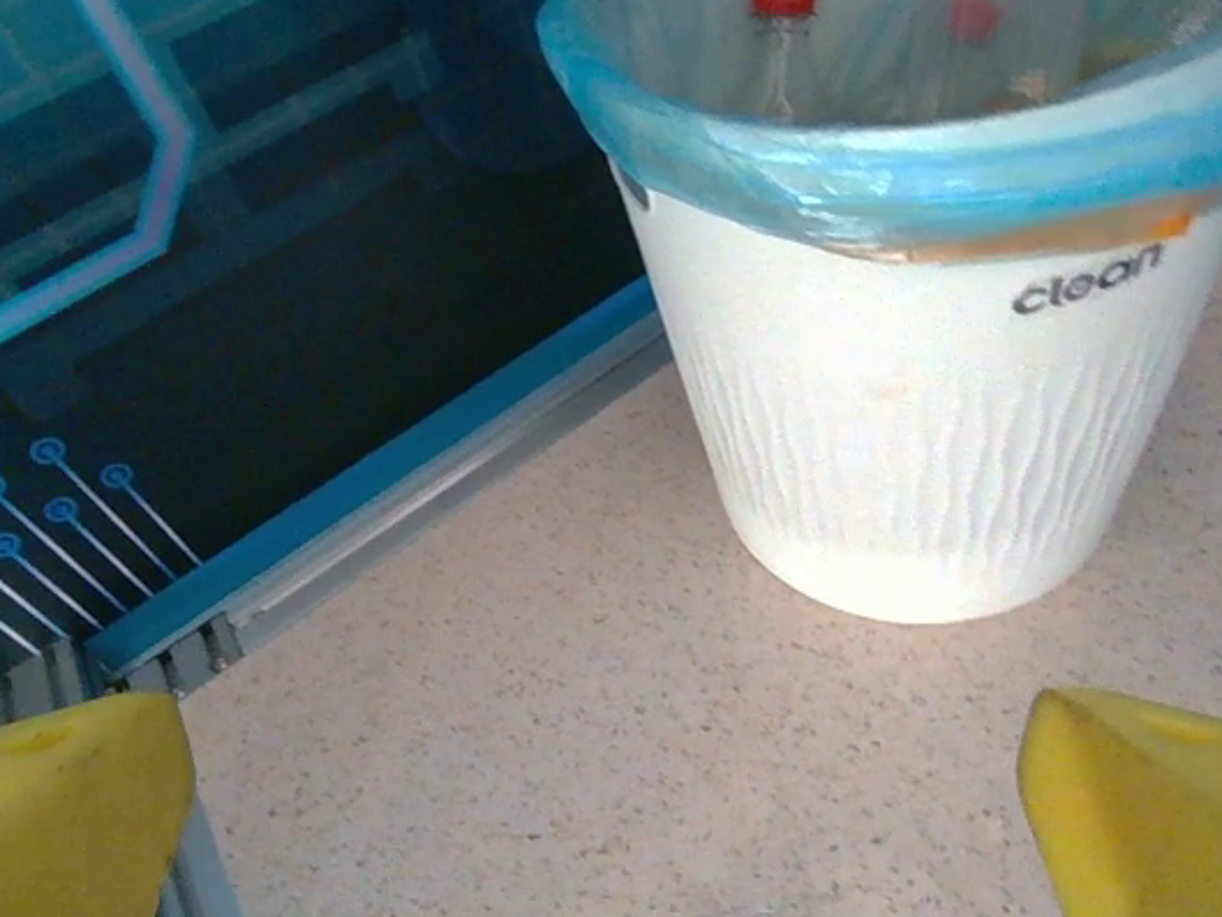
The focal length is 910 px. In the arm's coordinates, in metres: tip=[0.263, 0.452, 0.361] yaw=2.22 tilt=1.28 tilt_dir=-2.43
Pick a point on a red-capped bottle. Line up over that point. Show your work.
Red-capped bottle: at (781, 12)
Spot straight below the gripper: below the image
Gap right in the image ≈ 0.073 m
Gap up in the image ≈ 0.415 m
Image right, in the arm's axes = (cos(yaw), sin(yaw)) = (cos(2.22), sin(2.22)) = (-0.605, 0.797)
Image up, in the arm's axes = (-sin(yaw), cos(yaw)) = (-0.797, -0.605)
Move = gap right × image right + gap up × image up = 0.073 × (-0.605, 0.797) + 0.415 × (-0.797, -0.605) = (-0.375, -0.193) m
Target = tip + move = (0.263, 0.452) + (-0.375, -0.193) = (-0.112, 0.259) m
Length of the move = √((-0.375)² + (-0.193)²) = 0.422 m
Lined up already (within 0.02 m)? 0.422 ≥ 0.02, so no
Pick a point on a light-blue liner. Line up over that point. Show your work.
Light-blue liner: at (862, 162)
Spot straight below the gripper: below the image
Gap right in the image ≈ 0.064 m
Gap up in the image ≈ 0.184 m
Image right, in the arm's axes = (cos(yaw), sin(yaw)) = (cos(2.22), sin(2.22)) = (-0.605, 0.797)
Image up, in the arm's axes = (-sin(yaw), cos(yaw)) = (-0.797, -0.605)
Move = gap right × image right + gap up × image up = 0.064 × (-0.605, 0.797) + 0.184 × (-0.797, -0.605) = (-0.185, -0.060) m
Target = tip + move = (0.263, 0.452) + (-0.185, -0.060) = (0.078, 0.392) m
Length of the move = √((-0.185)² + (-0.060)²) = 0.194 m
Lined up already (within 0.02 m)? 0.194 ≥ 0.02, so no
